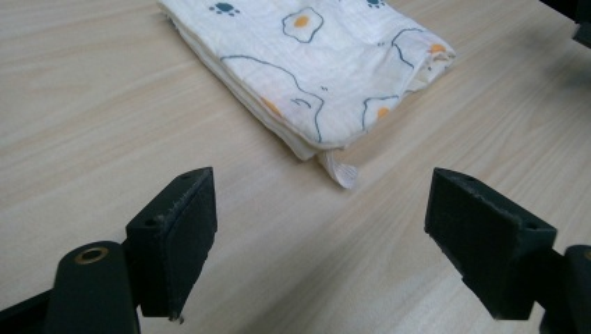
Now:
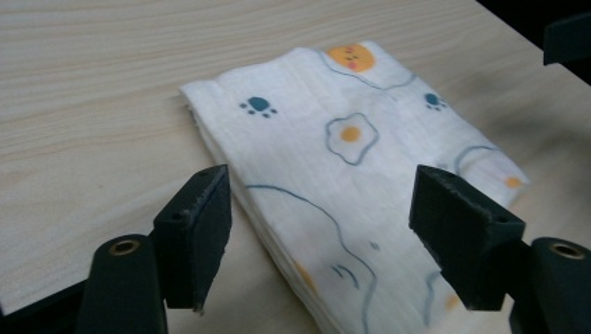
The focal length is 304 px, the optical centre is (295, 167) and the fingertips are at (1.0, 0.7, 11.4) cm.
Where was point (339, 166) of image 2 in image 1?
[294, 44]
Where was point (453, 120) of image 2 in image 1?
[390, 13]
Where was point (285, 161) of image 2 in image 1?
[250, 41]
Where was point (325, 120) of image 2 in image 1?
[281, 16]
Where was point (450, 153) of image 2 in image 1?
[388, 36]
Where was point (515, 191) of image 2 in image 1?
[439, 57]
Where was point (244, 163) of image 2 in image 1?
[217, 44]
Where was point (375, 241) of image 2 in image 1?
[325, 86]
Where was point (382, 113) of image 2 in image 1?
[326, 5]
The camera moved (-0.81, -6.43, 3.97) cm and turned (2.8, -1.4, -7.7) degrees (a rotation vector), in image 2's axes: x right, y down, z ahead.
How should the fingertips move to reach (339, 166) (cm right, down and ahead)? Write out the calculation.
Same point in image 1: (294, 44)
Lens distortion: small
Without the rotation = (294, 44) rotated by (-2.8, 1.4, 7.7) degrees = (317, 62)
Parallax in y = 62 − 166 = -104 px
Pixels from centre = 62 − 167 = -105 px
Depth = (focal length × move down − pixels from centre × move ahead) ÷ parallax = (304 × (-6.43) − (-105) × 3.97) ÷ (-104) = (-1954.72 − (-416.85)) ÷ (-104) = -1537.87 ÷ (-104) = 14.8 cm
Right of the camera = (x − centre x) × depth ÷ focal length = (339 − 295) × 14.8 ÷ 304 = 2.1 cm
Down from the camera = (y − centre y) × depth ÷ focal length = (166 − 167) × 14.8 ÷ 304 = 0.0 cm
From the fingertips = (right, down, depth) − fingertips = (2.1, 0.0, 14.8) − (1.0, 0.7, 11.4) = (1.1, -0.7, 3.4) cm
Would closing now pinch that exact spot? no
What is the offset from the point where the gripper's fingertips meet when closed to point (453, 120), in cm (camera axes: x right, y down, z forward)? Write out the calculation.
Same point in image 1: (390, 13)
Lens distortion: small
Without the rotation = (390, 13) rotated by (-2.8, 1.4, 7.7) degrees = (415, 44)
Parallax in y = 44 − 120 = -76 px
Pixels from centre = 44 − 167 = -123 px
Depth = (focal length × move down − pixels from centre × move ahead) ÷ parallax = (304 × (-6.43) − (-123) × 3.97) ÷ (-76) = (-1954.72 − (-488.31)) ÷ (-76) = -1466.41 ÷ (-76) = 19.3 cm
Right of the camera = (x − centre x) × depth ÷ focal length = (453 − 295) × 19.3 ÷ 304 = 10.0 cm
Down from the camera = (y − centre y) × depth ÷ focal length = (120 − 167) × 19.3 ÷ 304 = -3.0 cm
From the fingertips = (right, down, depth) − fingertips = (10.0, -3.0, 19.3) − (1.0, 0.7, 11.4) = (9.0, -3.7, 7.9) cm
Would closing now pinch that exact spot? no
